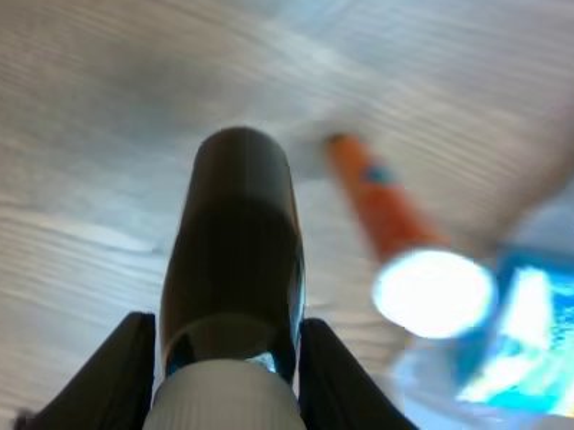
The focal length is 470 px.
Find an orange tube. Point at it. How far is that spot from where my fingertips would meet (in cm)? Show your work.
Where the fingertips would meet: pixel (218, 338), depth ≈ 9.5 cm
Orange tube: pixel (398, 230), depth ≈ 18.7 cm
Ahead = object depth − fingertip depth = 18.7 − 9.5 = 9.2 cm
Right of the fingertips ≈ 7.1 cm
Down from the fingertips ≈ -1.1 cm
Straight-line distance = √(ahead² + right² + down²) = √(9.2² + 7.1² + (-1.1)²) = 11.7 cm
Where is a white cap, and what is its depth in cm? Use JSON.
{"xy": [432, 293], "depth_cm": 16.9}
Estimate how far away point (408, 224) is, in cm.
19.0
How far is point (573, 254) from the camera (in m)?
0.316
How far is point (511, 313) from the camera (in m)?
0.301
